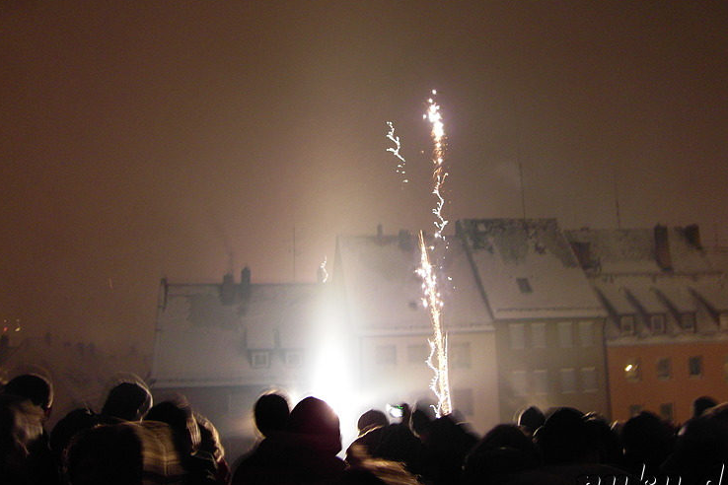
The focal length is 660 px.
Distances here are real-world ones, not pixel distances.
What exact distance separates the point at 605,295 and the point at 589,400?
584 centimetres

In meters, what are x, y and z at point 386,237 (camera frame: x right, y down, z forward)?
(1.18, -0.29, 35.14)

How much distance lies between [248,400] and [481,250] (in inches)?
566

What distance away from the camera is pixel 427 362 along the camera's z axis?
3124 centimetres

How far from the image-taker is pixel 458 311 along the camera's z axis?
32.6 metres

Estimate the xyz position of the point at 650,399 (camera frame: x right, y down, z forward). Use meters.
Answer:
(13.94, 7.66, 32.28)

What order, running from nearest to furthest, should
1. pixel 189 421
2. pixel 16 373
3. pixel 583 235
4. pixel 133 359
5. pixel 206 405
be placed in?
pixel 189 421 < pixel 16 373 < pixel 206 405 < pixel 583 235 < pixel 133 359

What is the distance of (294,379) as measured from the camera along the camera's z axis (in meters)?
31.9

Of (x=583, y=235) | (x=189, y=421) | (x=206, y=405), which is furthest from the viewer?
(x=583, y=235)

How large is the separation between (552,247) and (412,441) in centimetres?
3201

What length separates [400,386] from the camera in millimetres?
30588

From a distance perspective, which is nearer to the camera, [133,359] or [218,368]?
[218,368]

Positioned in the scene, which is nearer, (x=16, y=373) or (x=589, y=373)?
(x=16, y=373)

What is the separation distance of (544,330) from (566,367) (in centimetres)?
203

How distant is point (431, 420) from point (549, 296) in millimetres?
27918

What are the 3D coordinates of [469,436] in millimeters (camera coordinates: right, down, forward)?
(924, 1706, 5823)

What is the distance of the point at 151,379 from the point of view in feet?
99.9

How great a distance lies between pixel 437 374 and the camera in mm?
30992

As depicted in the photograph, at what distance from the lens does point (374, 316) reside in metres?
31.6

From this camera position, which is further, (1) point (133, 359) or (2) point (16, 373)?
(1) point (133, 359)

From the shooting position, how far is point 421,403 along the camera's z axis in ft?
24.7

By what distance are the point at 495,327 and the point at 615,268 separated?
8.72 m

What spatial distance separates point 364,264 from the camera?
33.8 meters
